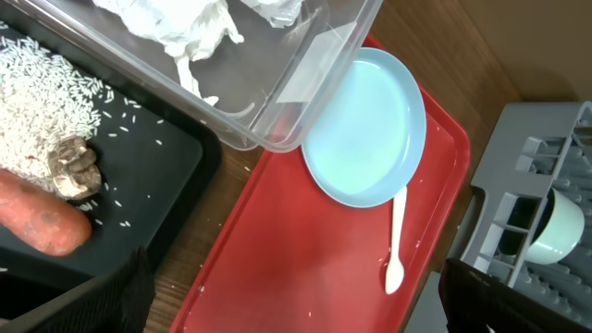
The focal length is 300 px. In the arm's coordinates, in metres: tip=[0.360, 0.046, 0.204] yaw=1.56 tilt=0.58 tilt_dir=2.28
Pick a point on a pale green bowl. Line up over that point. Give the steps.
Pale green bowl: at (553, 227)
Where the gripper would land: (196, 184)
Gap right in the picture ~ 0.420 m
Gap up in the picture ~ -0.062 m
Picture right, in the arm's axes = (cos(yaw), sin(yaw)) = (cos(1.56), sin(1.56)) = (0.011, 1.000)
Picture up, in the arm's axes = (-sin(yaw), cos(yaw)) = (-1.000, 0.011)
Move = gap right * picture right + gap up * picture up = 0.420 * (0.011, 1.000) + (-0.062) * (-1.000, 0.011) = (0.067, 0.419) m
Goal = tip + move = (0.360, 0.046) + (0.067, 0.419) = (0.427, 0.465) m
Length of the move = sqrt(0.067**2 + 0.419**2) = 0.424 m
Lined up before moving (within 0.02 m)? 0.424 >= 0.02, so no
